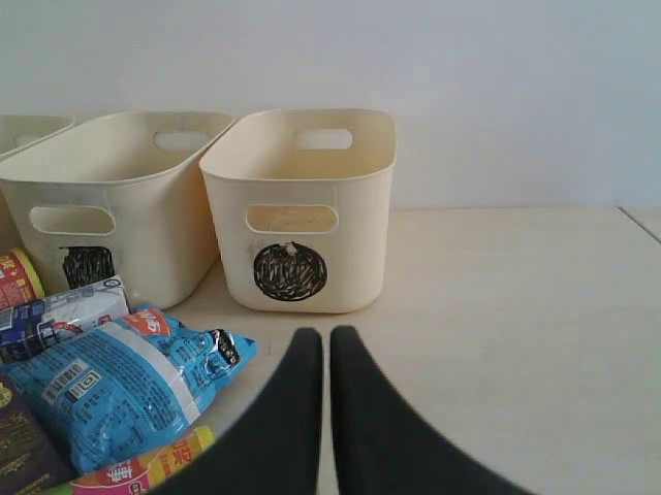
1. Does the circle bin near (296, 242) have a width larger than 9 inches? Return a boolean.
False
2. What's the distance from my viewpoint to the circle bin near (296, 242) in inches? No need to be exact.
18 inches
